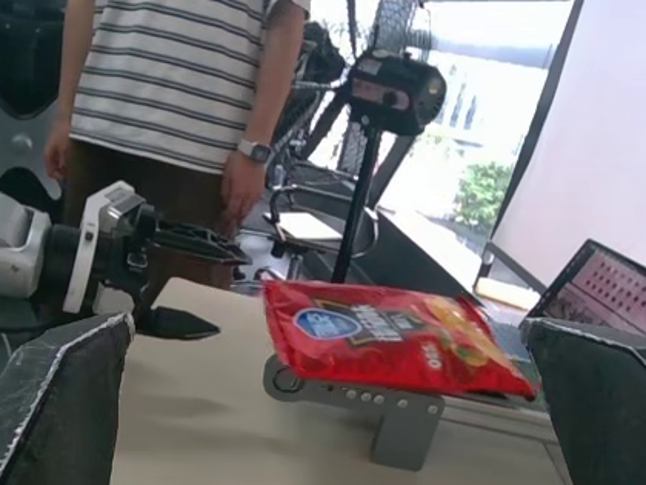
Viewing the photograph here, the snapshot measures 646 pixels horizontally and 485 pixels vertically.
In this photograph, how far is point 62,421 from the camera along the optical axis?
69 millimetres

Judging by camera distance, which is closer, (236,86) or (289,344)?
(289,344)

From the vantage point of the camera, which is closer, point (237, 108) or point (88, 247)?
point (88, 247)

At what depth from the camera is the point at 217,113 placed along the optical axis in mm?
1057

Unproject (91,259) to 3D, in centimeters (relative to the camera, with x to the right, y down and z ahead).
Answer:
(-14.6, 1.1, 37.3)

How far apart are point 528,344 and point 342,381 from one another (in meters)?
0.319

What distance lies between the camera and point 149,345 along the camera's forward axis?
0.523 meters

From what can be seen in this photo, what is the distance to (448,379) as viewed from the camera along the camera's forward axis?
1.450 feet

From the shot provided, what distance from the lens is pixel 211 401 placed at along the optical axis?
1.558 ft

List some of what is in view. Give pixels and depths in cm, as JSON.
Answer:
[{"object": "bag", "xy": [391, 336], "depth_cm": 45.3}, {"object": "striped shirt", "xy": [185, 36], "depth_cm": 103.2}]

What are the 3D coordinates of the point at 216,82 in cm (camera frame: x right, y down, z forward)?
(-18.5, -27.5, 104.8)

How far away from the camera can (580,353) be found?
0.294ft

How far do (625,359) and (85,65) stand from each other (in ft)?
3.799

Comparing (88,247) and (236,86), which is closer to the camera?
(88,247)

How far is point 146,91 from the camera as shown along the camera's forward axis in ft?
3.427

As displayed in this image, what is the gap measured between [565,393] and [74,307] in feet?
1.120

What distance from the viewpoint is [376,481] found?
440 mm

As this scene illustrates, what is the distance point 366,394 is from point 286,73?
2.470 feet
